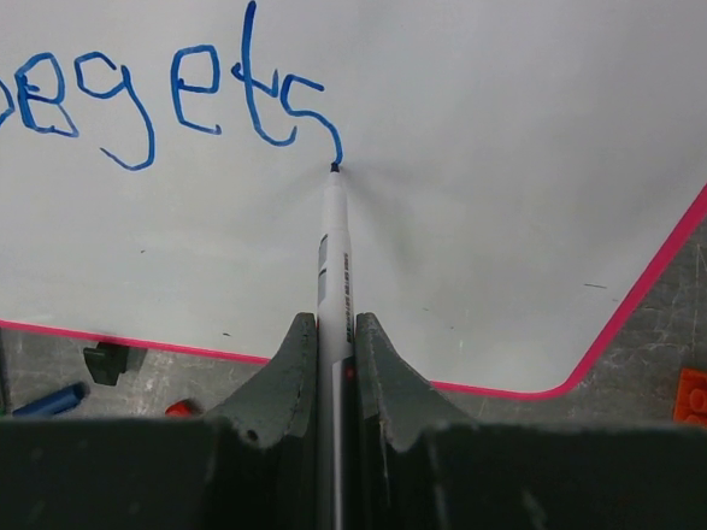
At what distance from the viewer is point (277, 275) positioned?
24.2 centimetres

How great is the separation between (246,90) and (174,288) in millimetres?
127

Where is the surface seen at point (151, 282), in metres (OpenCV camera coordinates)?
(-0.101, 0.009, 0.258)

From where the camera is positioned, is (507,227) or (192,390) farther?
(192,390)

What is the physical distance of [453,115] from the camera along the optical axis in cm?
16.6

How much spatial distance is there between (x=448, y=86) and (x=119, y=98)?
4.37 inches

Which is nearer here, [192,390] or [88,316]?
[88,316]

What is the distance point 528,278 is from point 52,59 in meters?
0.194

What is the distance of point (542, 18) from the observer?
0.458 ft

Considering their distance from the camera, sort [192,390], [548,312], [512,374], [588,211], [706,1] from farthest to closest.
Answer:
[192,390], [512,374], [548,312], [588,211], [706,1]

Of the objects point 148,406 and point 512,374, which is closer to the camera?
point 512,374

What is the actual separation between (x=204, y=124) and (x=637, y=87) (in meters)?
0.138

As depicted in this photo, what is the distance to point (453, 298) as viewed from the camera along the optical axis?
23.6cm

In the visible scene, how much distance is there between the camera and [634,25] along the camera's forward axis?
13.8cm

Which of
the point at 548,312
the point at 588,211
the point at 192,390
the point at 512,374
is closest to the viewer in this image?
the point at 588,211

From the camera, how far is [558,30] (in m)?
0.142

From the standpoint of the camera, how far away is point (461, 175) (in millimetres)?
184

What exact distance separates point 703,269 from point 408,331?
0.653 ft

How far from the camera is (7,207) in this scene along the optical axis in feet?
0.749

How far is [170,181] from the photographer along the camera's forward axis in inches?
8.06

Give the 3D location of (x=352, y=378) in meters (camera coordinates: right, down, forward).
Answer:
(0.000, 0.020, 0.091)

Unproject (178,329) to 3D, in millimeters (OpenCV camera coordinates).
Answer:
(-97, 36, 287)

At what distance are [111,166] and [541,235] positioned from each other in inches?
6.68
